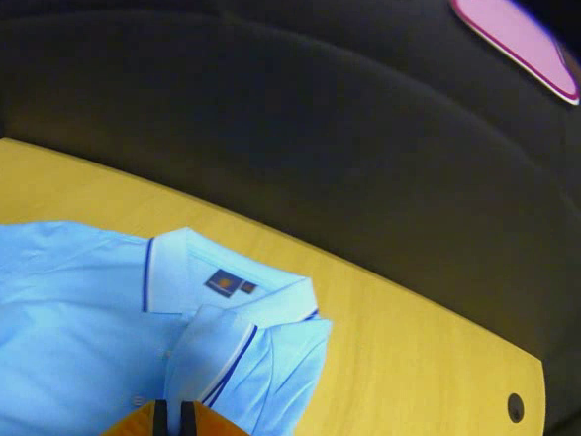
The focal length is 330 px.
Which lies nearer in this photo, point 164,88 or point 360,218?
point 164,88

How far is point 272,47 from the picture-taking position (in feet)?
0.80

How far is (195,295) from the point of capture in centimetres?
26.0

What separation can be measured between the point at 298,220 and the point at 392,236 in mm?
113

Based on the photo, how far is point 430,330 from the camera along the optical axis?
0.34 m

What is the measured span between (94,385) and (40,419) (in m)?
0.05

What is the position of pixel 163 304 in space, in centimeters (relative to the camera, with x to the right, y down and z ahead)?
(-10.1, 8.0, 23.4)

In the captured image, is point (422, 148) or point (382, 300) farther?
point (382, 300)

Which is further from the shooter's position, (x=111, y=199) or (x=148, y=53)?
(x=111, y=199)

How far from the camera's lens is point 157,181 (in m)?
0.39

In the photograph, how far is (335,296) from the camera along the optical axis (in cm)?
33.1

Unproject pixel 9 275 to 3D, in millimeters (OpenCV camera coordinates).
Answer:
(-232, 49, 185)

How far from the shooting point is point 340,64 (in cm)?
24.5

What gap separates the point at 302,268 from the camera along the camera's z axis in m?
0.35

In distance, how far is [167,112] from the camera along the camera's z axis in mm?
309

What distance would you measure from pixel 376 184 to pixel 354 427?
245 mm

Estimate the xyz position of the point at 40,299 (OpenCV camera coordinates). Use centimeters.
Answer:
(-19.2, 7.0, 18.3)

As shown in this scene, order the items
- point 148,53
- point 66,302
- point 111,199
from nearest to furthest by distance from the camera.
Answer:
1. point 66,302
2. point 148,53
3. point 111,199

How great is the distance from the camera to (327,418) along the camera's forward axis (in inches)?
7.85

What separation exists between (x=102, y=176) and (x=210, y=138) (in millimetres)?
173

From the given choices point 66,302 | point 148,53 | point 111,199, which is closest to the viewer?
point 66,302

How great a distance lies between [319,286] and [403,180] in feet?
0.50

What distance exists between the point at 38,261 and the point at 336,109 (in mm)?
313
